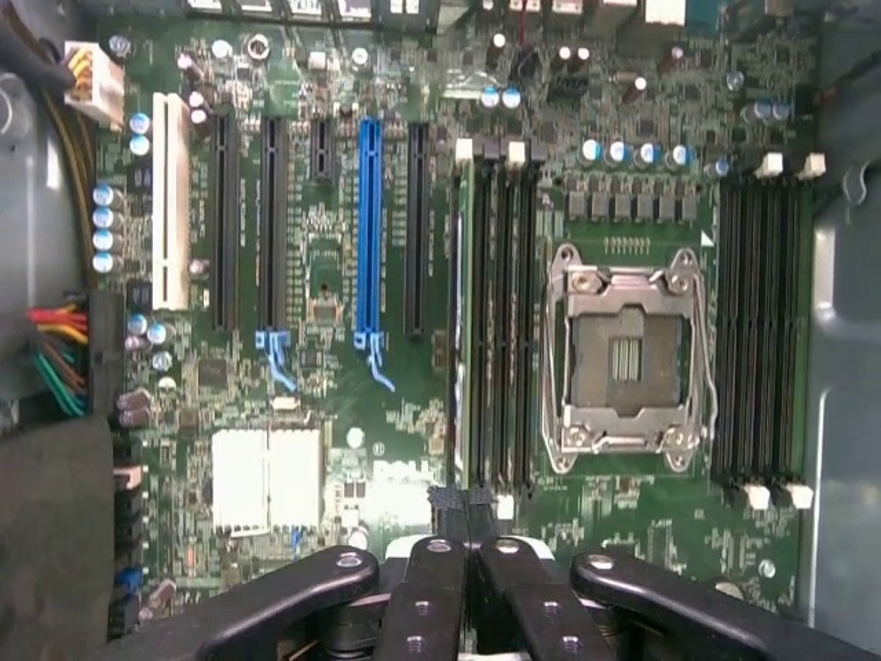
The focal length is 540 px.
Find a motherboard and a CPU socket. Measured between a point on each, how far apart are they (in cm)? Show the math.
Motherboard: pixel (493, 254), depth ≈ 24.1 cm
CPU socket: pixel (628, 386), depth ≈ 24.6 cm
Offset in the image plane ≈ 8.6 cm
Depth offset = 24.6 − 24.1 = 0.5 cm
Straight-line distance = √(offset in the image plane² + depth offset²) = √(8.6² + 0.5²) = 8.6 cm
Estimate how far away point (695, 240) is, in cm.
25.0
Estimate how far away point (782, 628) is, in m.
0.081
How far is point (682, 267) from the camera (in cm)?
24.9
